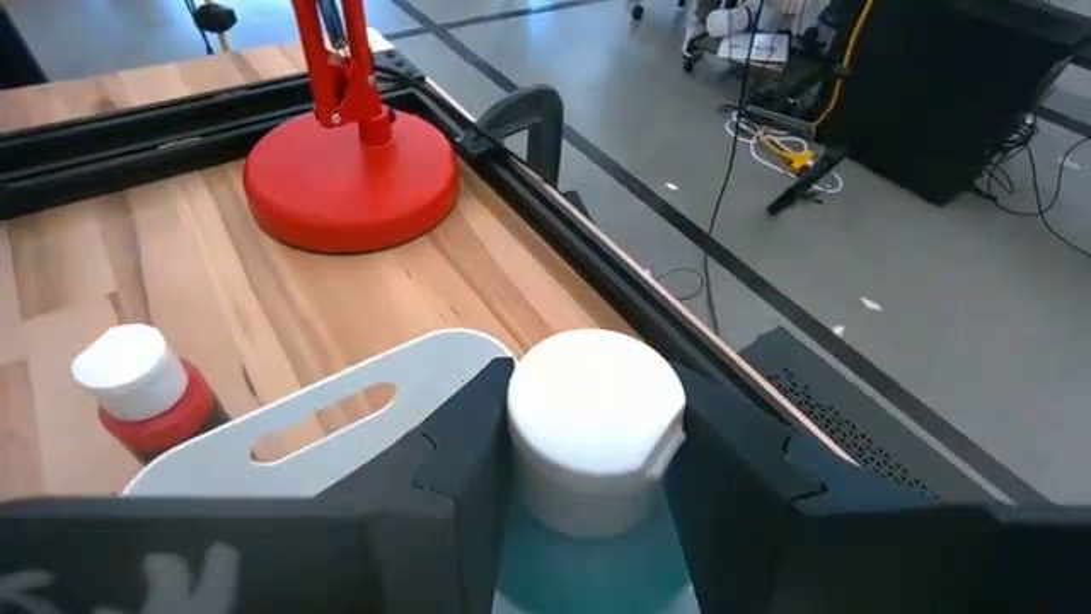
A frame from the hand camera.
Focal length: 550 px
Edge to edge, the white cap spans 2.6 cm.
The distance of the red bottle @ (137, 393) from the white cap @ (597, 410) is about 17.2 cm.
